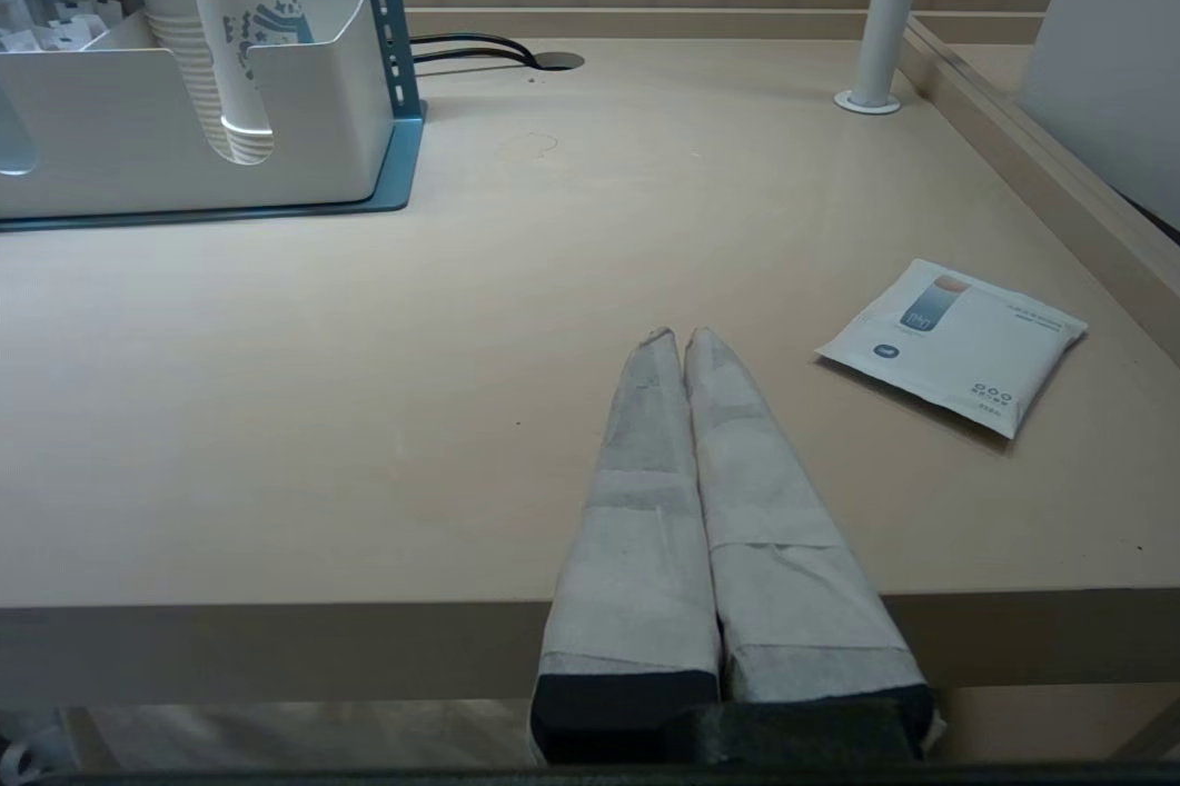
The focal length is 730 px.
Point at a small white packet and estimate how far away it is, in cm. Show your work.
Position in the image: (953, 344)
Edge pixels: (871, 303), (1048, 380)
Span in pixels = sqrt((1048 - 871)^2 + (380 - 303)^2) = 193 px
Actual span: about 9.7 cm
Depth = focal length * actual span / span in pixels = 730 * 9.7 / 193 = 36.7 cm
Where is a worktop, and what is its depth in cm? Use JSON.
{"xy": [351, 430], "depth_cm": 33.8}
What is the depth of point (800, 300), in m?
0.42
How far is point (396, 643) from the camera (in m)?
0.29
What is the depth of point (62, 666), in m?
0.30
